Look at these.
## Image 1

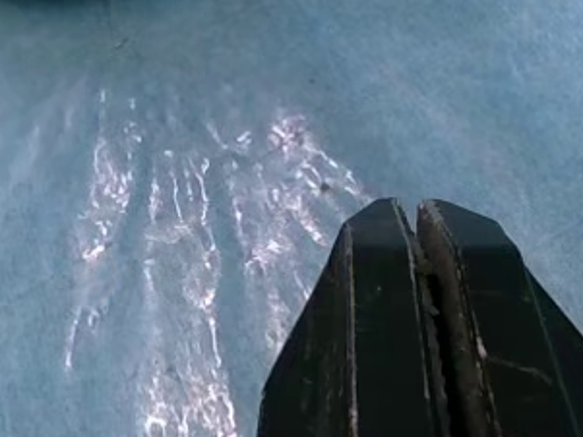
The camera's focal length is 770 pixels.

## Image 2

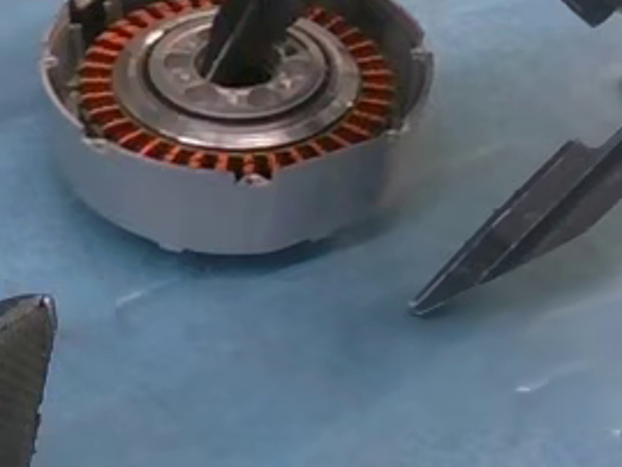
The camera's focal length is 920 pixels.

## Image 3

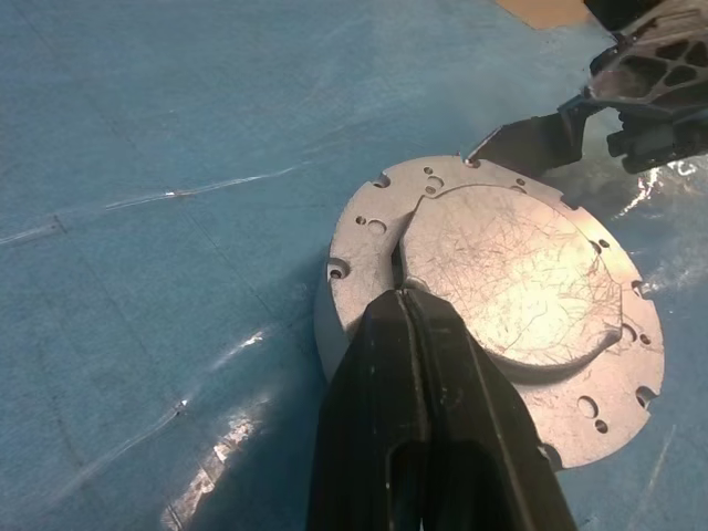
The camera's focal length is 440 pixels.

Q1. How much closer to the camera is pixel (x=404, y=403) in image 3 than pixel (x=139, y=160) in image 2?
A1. 134 millimeters

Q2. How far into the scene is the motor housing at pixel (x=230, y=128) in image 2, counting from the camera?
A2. 207 millimeters

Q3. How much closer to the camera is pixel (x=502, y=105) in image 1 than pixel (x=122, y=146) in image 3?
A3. 29 millimeters

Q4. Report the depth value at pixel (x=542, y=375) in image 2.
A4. 198 millimeters

